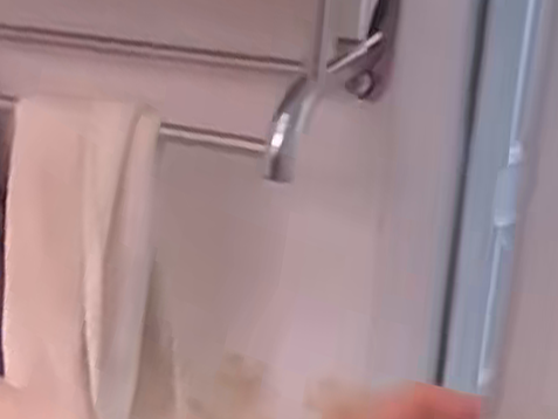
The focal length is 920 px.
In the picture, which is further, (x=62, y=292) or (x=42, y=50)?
(x=42, y=50)

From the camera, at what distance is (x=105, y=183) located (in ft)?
2.267

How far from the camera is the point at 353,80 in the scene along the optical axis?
2.572 ft

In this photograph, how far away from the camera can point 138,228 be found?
69.2 cm

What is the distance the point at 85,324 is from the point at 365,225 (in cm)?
24.9

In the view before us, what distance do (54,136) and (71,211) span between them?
61 mm

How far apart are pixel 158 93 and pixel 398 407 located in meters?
0.501

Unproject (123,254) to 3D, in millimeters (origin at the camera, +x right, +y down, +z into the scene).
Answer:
(-118, 34, 697)

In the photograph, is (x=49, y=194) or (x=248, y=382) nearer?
(x=49, y=194)

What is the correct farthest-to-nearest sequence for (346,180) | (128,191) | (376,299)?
(376,299)
(346,180)
(128,191)

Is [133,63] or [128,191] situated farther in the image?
[133,63]

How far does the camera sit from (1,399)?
103.7 centimetres

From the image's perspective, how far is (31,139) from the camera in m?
0.748

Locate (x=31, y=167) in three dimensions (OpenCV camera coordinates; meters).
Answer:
(-0.203, -0.034, 0.753)

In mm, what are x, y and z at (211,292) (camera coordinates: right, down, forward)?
(-60, 73, 812)

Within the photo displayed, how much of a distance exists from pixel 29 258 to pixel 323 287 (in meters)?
0.280

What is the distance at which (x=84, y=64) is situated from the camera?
2.800ft

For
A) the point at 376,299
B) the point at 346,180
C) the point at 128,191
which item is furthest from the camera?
the point at 376,299

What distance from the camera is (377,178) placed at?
2.479 feet

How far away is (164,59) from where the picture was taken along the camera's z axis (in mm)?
800

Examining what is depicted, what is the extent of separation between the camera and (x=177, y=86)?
797mm

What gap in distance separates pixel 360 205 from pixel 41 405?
1.492ft

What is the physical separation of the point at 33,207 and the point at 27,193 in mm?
14
